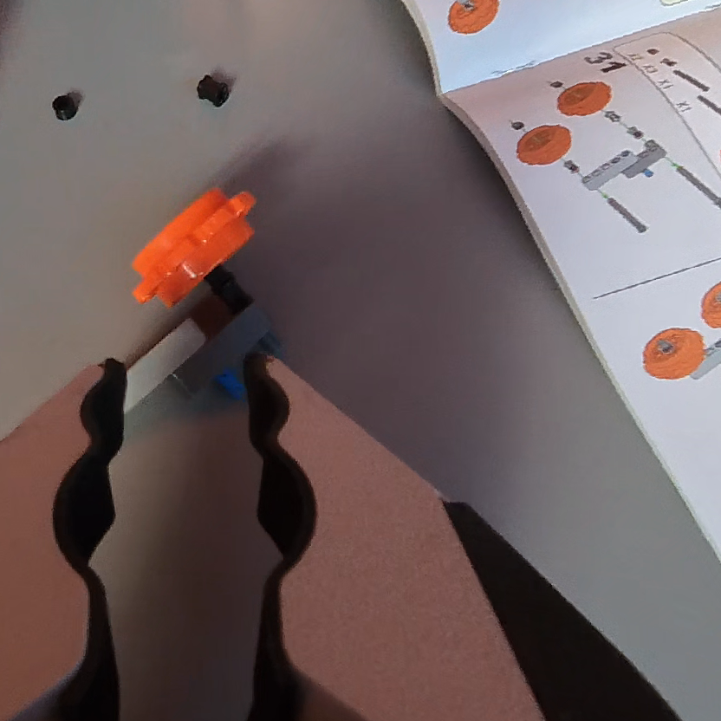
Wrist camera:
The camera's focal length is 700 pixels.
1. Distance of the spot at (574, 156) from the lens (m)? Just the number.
0.221
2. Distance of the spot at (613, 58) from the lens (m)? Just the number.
0.244
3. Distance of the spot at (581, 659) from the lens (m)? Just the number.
0.078
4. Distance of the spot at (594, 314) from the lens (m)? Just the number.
0.203
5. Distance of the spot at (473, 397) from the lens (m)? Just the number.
0.192
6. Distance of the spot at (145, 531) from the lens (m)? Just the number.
0.165
